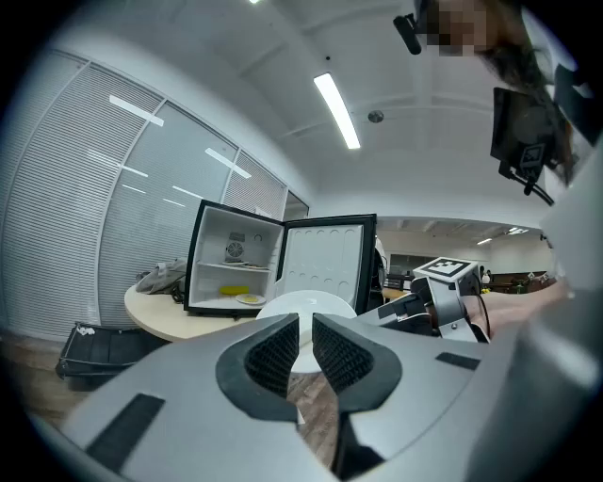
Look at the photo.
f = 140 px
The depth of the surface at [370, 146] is 2.42 meters.
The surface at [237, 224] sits 0.75 meters from the camera.
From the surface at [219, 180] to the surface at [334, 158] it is 2.56 meters.
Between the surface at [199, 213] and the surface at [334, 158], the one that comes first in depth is the surface at [199, 213].
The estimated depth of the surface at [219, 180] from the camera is 1.49 meters.
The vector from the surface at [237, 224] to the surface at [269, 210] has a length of 1.59 meters.
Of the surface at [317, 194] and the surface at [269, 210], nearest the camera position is the surface at [269, 210].
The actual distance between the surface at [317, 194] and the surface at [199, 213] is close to 3.13 meters.
